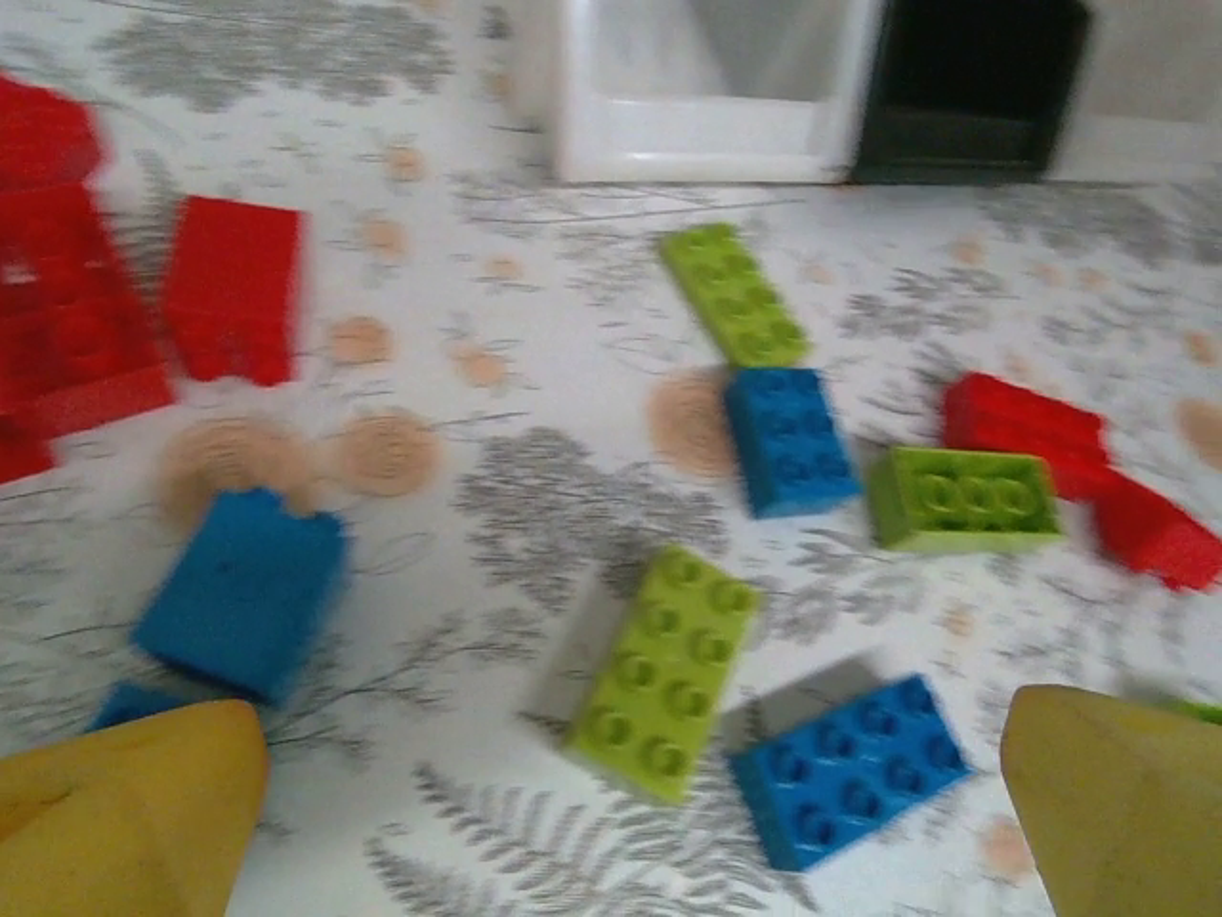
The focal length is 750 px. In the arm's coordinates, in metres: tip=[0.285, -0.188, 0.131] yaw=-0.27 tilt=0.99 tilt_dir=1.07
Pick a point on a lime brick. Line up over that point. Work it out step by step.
Lime brick: at (665, 669)
Spot straight below the gripper: (489, 799)
Gap right in the picture ≈ 0.041 m
Gap up in the picture ≈ 0.031 m
Picture right, in the arm's axes = (cos(yaw), sin(yaw)) = (cos(-0.27), sin(-0.27)) = (0.964, -0.267)
Picture up, in the arm's axes = (-sin(yaw), cos(yaw)) = (0.267, 0.964)
Move = gap right × picture right + gap up × picture up = 0.041 × (0.964, -0.267) + 0.031 × (0.267, 0.964) = (0.048, 0.019) m
New position = tip + move = (0.285, -0.188) + (0.048, 0.019) = (0.333, -0.169) m
Distance to move = √(0.048² + 0.019²) = 0.052 m
Lined up before the move (within 0.02 m)? 0.052 ≥ 0.02, so no
